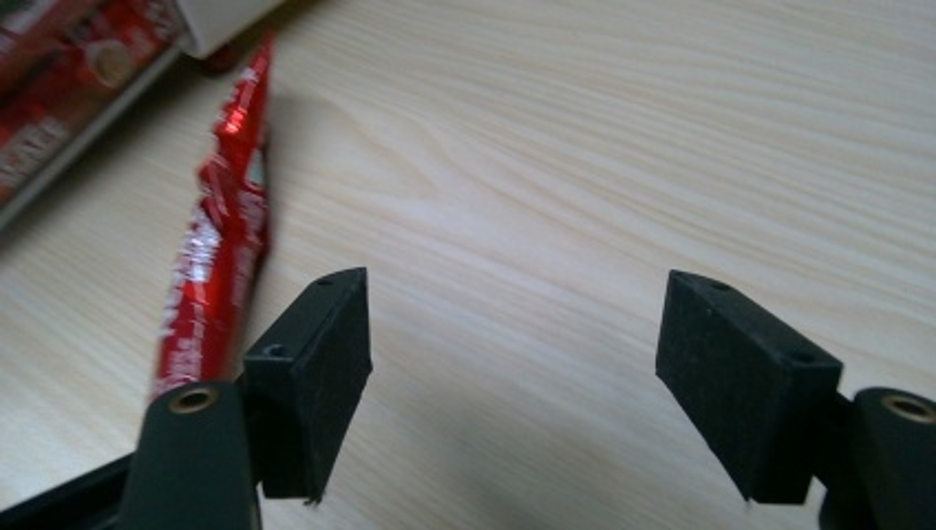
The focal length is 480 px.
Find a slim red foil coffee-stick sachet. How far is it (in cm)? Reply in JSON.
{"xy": [226, 244], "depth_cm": 13.6}
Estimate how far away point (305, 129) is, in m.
0.186
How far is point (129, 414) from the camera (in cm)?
12.7
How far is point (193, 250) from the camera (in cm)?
13.1
